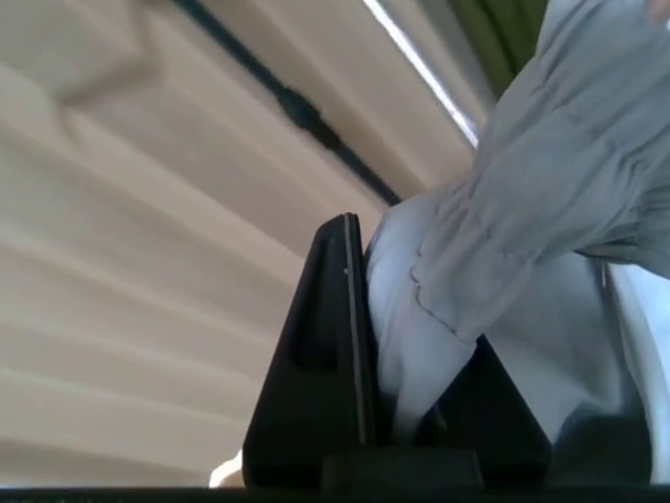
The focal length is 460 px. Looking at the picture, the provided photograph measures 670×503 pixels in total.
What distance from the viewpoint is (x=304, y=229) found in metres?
0.895

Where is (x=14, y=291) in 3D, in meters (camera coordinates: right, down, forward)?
(-0.560, 0.069, 0.789)

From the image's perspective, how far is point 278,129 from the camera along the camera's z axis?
74.3 cm

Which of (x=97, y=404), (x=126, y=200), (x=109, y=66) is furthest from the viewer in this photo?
(x=97, y=404)

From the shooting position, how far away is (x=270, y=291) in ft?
3.287

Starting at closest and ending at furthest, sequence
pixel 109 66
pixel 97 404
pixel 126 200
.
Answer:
pixel 109 66, pixel 126 200, pixel 97 404

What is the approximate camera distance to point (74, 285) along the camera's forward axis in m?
0.818

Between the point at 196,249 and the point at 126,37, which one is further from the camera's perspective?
the point at 196,249

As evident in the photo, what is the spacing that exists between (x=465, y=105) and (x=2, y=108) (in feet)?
2.253

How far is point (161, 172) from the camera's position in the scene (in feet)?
2.283

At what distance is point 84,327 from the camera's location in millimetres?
881

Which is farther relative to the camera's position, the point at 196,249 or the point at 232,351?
the point at 232,351

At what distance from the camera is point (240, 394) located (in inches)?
46.79

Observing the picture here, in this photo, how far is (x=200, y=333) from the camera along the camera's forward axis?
99.8 centimetres

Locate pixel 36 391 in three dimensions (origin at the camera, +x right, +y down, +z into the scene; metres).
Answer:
(-0.621, 0.292, 0.939)

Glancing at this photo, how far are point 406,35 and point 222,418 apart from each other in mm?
1035

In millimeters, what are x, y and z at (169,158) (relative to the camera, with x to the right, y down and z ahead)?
(-250, -140, 686)

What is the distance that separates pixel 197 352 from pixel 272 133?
0.549 metres

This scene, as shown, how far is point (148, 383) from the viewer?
1.040 metres

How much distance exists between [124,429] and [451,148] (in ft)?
3.276

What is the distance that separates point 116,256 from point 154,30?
39.0 cm

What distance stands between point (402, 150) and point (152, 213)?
465mm

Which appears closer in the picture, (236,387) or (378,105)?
(378,105)
